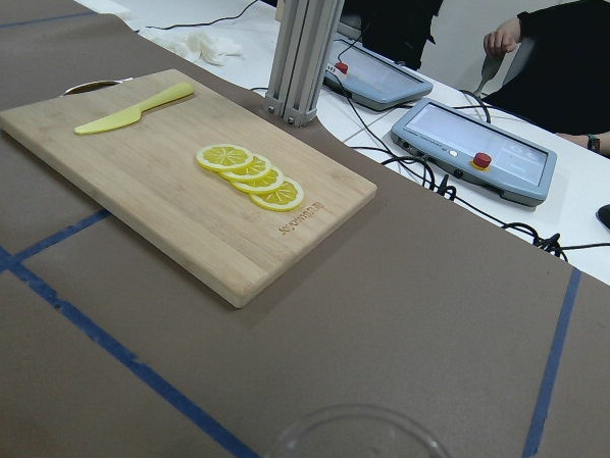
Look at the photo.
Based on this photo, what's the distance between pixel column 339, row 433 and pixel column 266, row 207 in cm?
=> 21.8 centimeters
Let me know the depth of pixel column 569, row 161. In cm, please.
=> 100.8 centimeters
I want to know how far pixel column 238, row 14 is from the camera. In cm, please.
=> 123.6 centimeters
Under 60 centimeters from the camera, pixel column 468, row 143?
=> nope
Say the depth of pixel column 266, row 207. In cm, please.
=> 45.7 centimeters
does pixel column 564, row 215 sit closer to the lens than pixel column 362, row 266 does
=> nope
